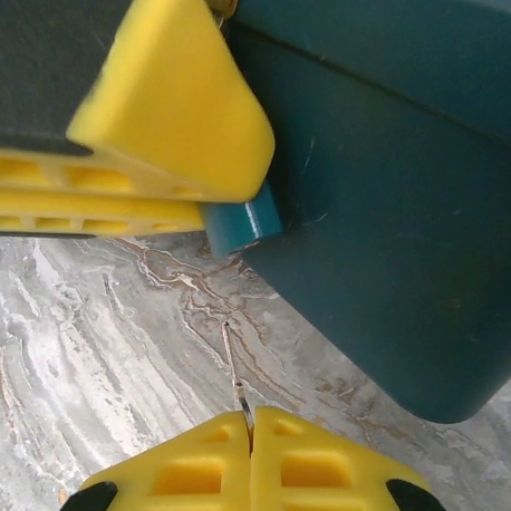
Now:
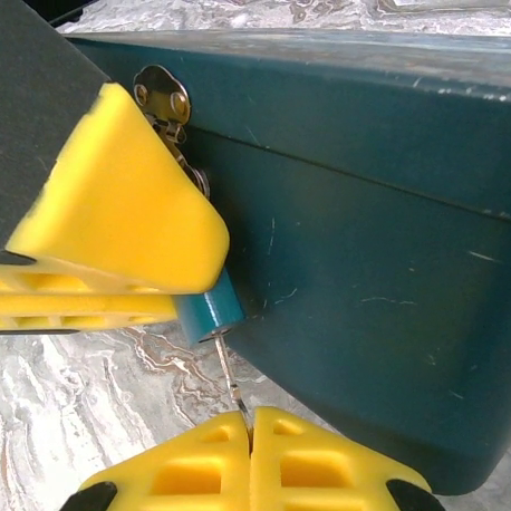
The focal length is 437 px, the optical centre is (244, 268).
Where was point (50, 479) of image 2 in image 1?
[51, 393]
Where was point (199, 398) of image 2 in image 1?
[208, 314]
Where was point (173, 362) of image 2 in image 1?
[179, 278]
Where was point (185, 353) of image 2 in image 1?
[193, 269]
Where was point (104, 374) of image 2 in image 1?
[104, 289]
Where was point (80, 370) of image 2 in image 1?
[78, 286]
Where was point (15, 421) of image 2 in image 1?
[8, 336]
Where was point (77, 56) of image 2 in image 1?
moved
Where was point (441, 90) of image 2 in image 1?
moved
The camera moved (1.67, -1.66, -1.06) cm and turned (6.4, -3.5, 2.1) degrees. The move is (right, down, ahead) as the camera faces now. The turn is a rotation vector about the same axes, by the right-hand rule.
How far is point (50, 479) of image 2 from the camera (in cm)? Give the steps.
In image 1: (51, 393)
Lens distortion: small
Corrected for the turn = (51, 393) rotated by (-6.4, 3.5, -2.1) degrees = (81, 451)
Disparity in x = 81 - 50 = 31 px
Pixels from centre = 81 - 244 = -163 px
Depth = (focal length * move right - pixels from centre * move ahead) / disparity = (437 * 1.67 - (-163) * (-1.06)) / 31 = (729.79 - 172.78) / 31 = 557.01 / 31 = 18.0 cm
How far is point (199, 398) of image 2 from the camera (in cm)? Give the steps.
In image 1: (208, 314)
Lens distortion: small
Corrected for the turn = (208, 314) rotated by (-6.4, 3.5, -2.1) degrees = (237, 365)
Disparity in x = 237 - 199 = 38 px
Pixels from centre = 237 - 244 = -7 px
Depth = (focal length * move right - pixels from centre * move ahead) / disparity = (437 * 1.67 - (-7) * (-1.06)) / 38 = (729.79 - 7.42) / 38 = 722.37 / 38 = 19.0 cm
